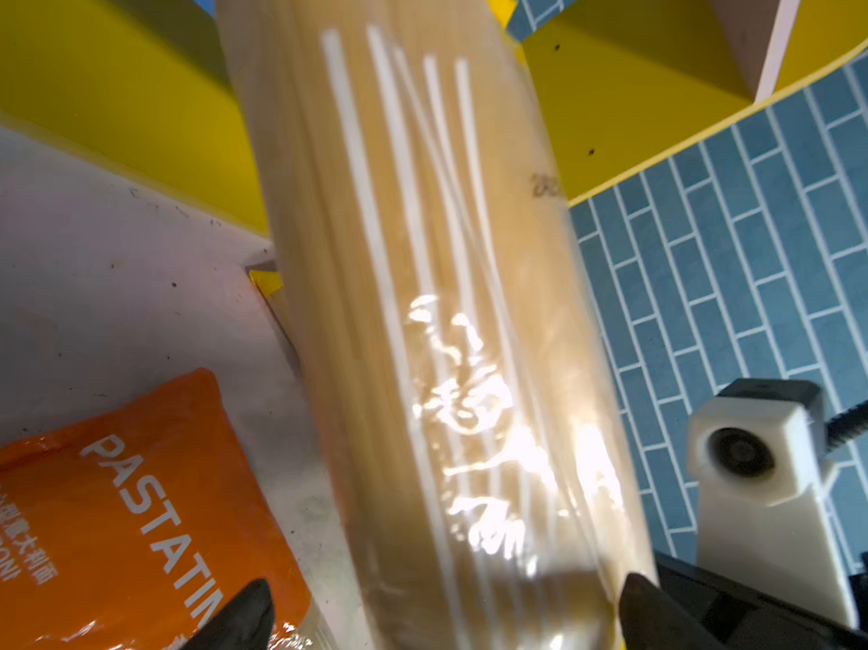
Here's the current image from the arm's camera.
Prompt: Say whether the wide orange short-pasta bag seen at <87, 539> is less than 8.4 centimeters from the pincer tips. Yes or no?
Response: No

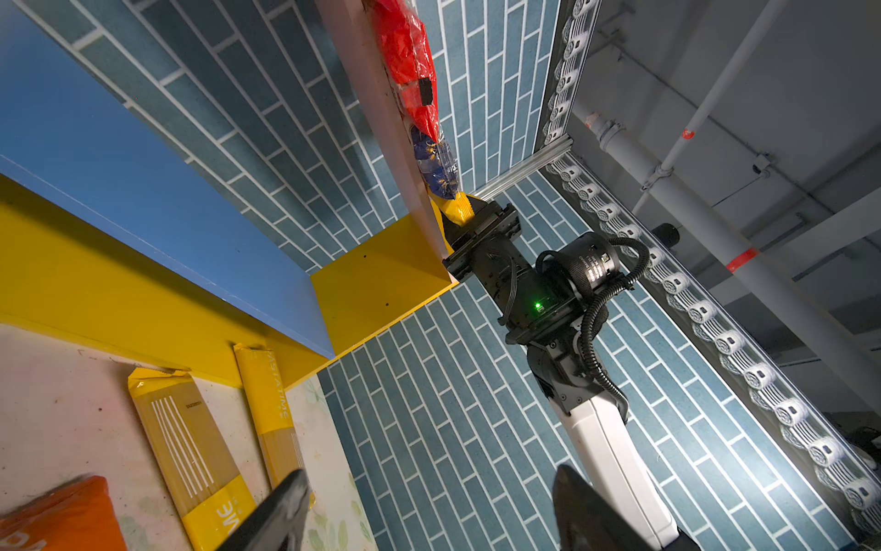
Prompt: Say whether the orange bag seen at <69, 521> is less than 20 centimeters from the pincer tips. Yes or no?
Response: No

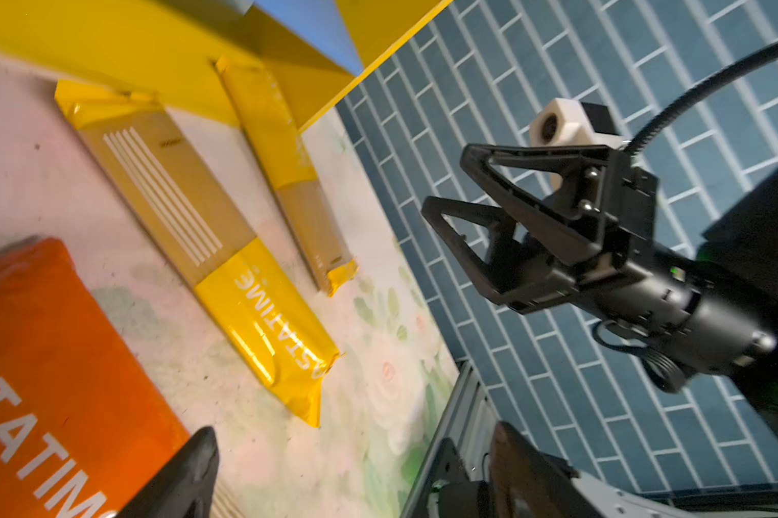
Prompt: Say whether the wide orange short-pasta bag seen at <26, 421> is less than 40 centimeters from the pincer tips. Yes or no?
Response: Yes

